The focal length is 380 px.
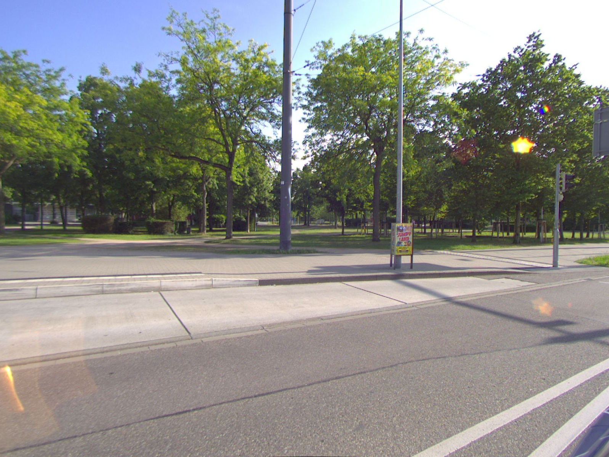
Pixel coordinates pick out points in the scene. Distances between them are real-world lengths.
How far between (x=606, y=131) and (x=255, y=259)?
1511 cm

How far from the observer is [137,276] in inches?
311

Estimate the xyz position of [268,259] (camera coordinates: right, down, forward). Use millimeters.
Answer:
(-1162, 971, 12387)

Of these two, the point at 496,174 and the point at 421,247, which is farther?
the point at 496,174

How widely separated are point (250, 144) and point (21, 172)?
95.3 ft

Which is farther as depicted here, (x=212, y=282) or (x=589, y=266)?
(x=589, y=266)

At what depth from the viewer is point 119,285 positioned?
23.6ft

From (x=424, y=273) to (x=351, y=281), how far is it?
7.29 ft

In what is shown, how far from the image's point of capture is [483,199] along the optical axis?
21285mm

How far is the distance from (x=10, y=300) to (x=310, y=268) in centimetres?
628

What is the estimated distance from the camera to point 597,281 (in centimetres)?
980

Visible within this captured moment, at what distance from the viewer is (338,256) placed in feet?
44.0

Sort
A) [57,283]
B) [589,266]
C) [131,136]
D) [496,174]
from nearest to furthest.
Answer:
[57,283] < [589,266] < [131,136] < [496,174]

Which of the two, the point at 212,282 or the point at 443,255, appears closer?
the point at 212,282

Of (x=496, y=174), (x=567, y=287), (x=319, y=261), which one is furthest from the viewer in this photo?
(x=496, y=174)

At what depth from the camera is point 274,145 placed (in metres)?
20.9

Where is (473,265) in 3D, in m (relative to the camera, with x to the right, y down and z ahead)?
(5.26, 1.10, 11.64)

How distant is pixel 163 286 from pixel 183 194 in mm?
32045

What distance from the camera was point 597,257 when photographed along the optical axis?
15112 mm

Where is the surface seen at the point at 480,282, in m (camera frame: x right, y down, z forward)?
(4.39, 1.29, 9.32)

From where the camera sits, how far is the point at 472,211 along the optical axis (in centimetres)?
2162

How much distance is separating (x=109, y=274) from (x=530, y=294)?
8861 mm

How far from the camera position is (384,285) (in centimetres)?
853
